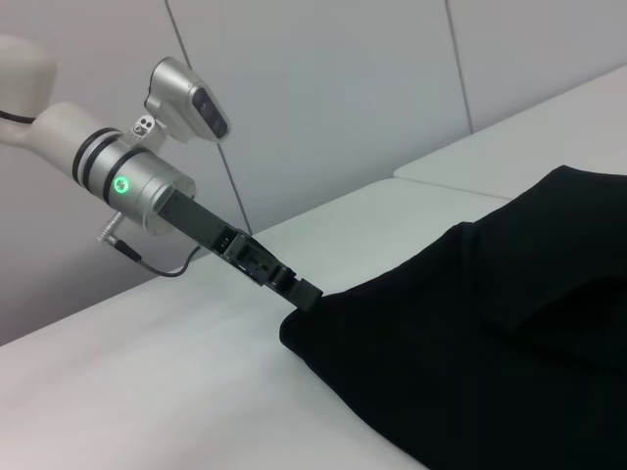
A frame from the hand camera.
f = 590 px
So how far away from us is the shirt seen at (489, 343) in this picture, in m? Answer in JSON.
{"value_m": 0.421}
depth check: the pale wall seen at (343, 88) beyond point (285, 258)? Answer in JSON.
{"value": true}
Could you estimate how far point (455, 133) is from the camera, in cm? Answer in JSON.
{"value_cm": 96.2}
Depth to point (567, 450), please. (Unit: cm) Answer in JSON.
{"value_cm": 31.4}
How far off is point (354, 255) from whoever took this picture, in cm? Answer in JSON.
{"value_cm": 64.5}
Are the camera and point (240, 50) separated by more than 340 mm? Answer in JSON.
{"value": true}
